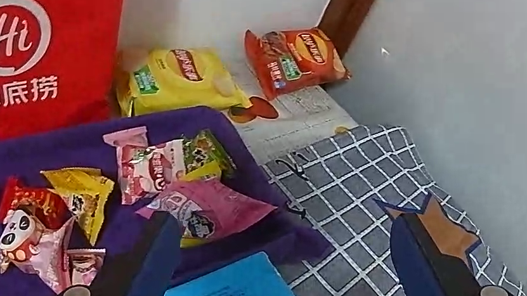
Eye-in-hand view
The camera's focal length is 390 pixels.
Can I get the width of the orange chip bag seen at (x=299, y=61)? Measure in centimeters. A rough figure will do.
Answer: 11 centimeters
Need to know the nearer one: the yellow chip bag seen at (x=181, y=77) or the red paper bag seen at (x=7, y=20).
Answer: the red paper bag
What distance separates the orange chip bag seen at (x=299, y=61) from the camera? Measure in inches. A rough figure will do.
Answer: 26 inches
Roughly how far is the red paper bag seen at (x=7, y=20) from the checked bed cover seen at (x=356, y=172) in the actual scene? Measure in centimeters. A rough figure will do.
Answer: 47 centimeters
